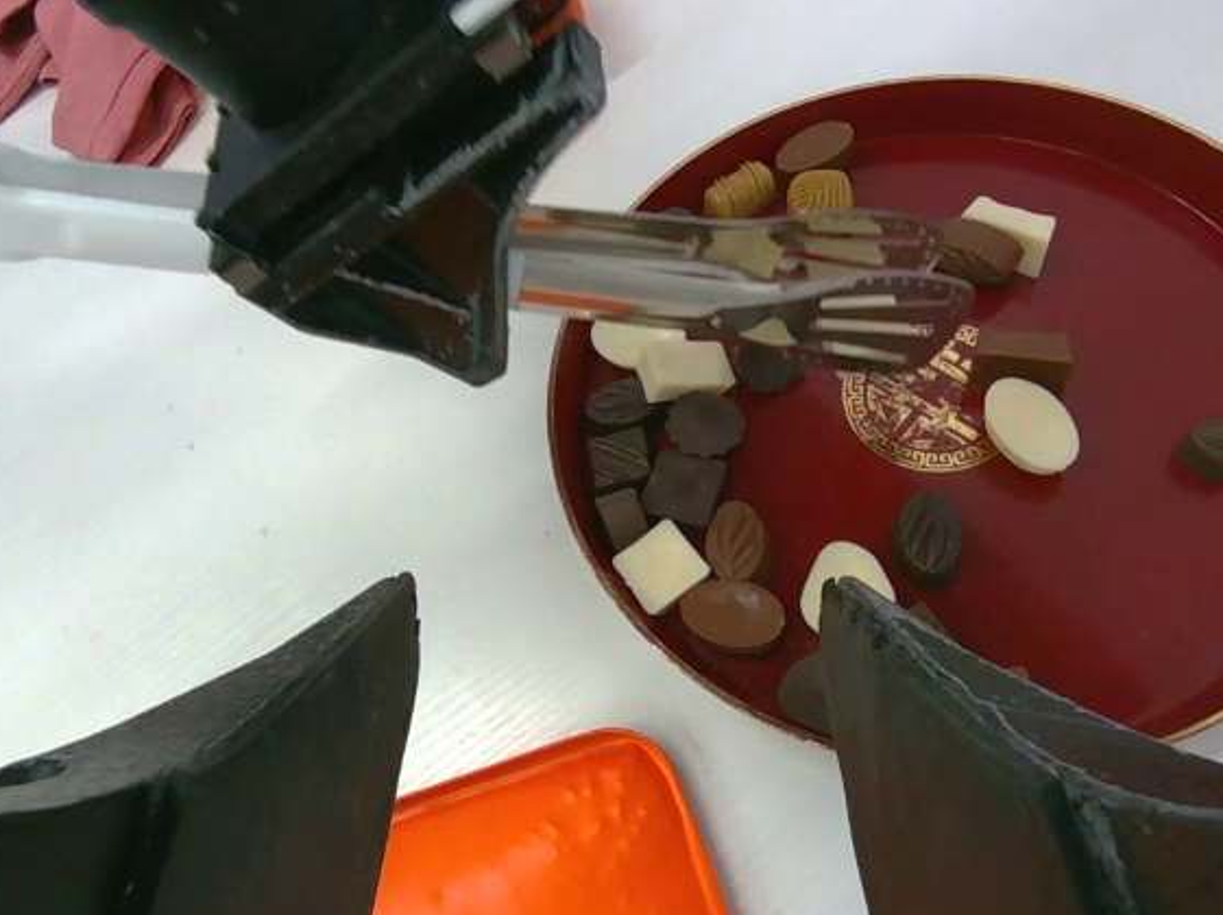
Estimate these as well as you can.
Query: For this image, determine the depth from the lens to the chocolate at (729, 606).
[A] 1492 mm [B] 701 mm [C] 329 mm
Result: C
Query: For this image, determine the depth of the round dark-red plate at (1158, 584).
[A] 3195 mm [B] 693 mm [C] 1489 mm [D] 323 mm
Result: D
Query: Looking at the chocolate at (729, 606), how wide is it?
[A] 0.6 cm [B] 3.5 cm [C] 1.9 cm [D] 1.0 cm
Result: B
